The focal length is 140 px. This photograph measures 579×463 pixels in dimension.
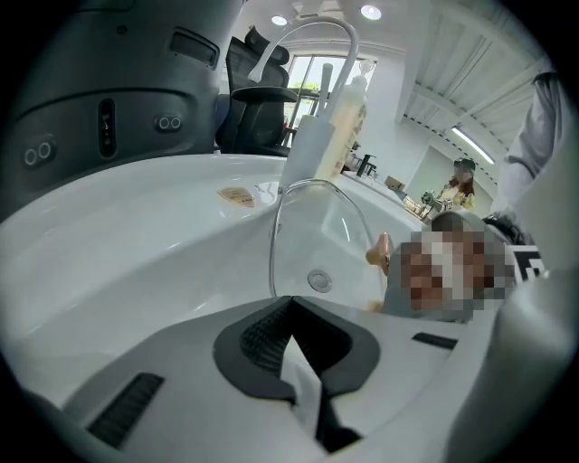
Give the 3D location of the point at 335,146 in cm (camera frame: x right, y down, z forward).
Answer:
(9.7, -17.6, 25.3)

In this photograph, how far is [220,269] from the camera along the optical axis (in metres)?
0.119

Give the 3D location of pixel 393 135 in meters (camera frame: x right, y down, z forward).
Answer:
(3.086, -2.836, 2.973)

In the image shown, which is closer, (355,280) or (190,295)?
(190,295)

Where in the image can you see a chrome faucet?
(353, 45)

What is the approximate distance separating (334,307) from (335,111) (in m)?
0.269

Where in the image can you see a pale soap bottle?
(340, 118)

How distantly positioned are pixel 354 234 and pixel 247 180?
1.093 feet

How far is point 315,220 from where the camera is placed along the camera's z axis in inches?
12.58

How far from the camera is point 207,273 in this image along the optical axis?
0.350 ft

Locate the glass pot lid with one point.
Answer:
(311,240)

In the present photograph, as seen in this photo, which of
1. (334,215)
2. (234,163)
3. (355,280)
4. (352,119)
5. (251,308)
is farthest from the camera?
(334,215)

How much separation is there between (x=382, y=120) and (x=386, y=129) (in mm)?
313

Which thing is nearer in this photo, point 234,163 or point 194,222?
point 194,222

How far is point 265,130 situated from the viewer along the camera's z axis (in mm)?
743

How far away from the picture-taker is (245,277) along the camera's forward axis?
0.162 metres

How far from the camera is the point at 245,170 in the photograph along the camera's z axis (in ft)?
0.630

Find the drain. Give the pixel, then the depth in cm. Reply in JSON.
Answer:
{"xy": [319, 280], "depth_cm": 29.0}

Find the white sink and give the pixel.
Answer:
(136,263)

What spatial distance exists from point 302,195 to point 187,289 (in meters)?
0.197

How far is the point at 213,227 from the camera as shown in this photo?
10.6cm

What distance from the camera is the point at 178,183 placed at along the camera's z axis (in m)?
0.120
